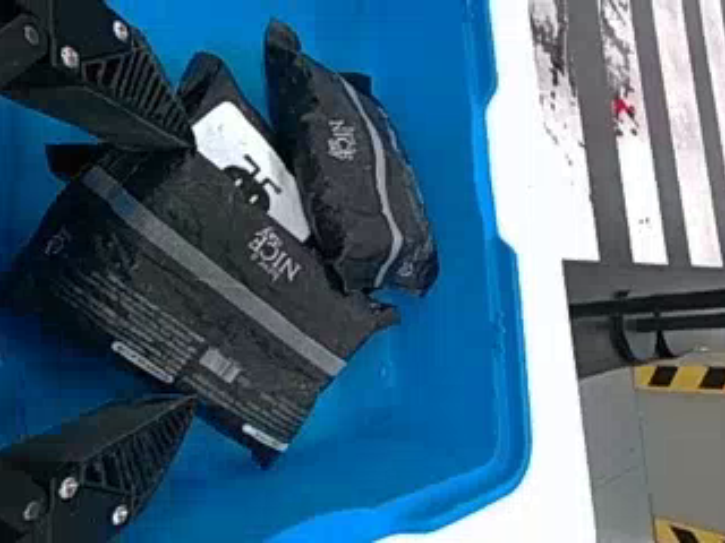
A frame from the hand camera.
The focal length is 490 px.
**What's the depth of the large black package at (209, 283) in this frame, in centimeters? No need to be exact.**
18 centimeters

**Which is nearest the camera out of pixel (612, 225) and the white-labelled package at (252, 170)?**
the white-labelled package at (252, 170)

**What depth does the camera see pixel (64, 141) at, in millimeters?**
199 millimeters

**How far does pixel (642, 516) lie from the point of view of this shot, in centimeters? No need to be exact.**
201 centimeters

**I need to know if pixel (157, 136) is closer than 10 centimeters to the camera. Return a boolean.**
false

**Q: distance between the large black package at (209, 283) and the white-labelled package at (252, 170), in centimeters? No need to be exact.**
6 centimeters

